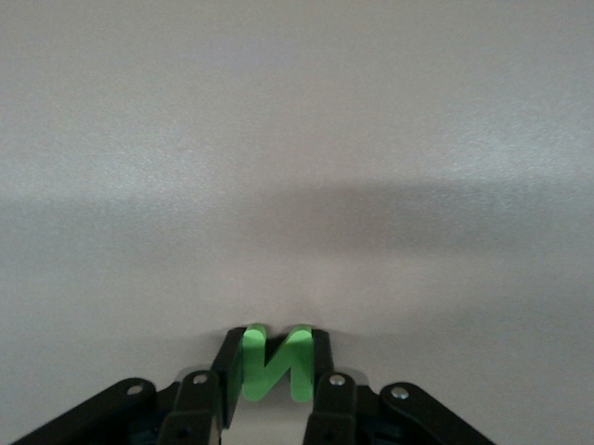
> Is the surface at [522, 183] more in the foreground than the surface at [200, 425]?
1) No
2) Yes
1
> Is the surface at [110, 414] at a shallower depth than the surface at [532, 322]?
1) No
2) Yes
2
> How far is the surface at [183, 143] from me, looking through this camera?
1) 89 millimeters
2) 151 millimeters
2
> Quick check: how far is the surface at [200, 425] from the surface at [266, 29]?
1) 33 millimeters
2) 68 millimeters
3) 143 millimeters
3
